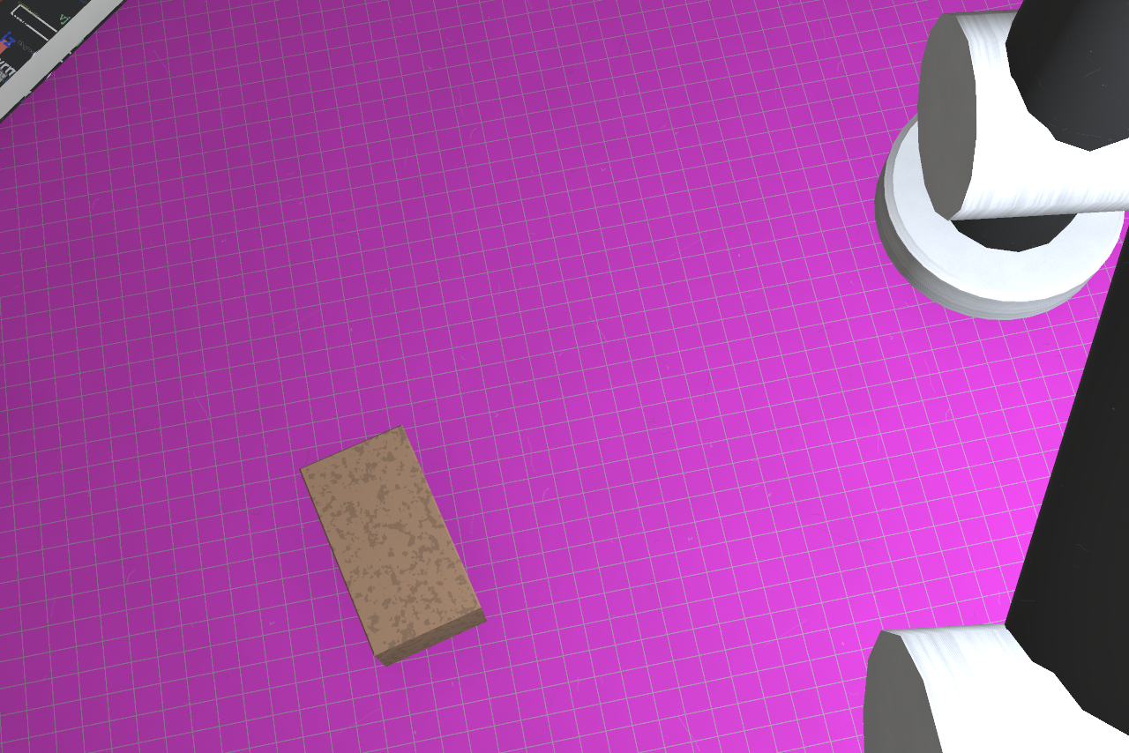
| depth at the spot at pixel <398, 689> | 68.5 cm |
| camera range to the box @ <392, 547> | 66.5 cm |
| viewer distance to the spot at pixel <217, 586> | 70.4 cm |
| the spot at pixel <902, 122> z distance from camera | 78.9 cm |
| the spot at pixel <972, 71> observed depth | 61.2 cm |
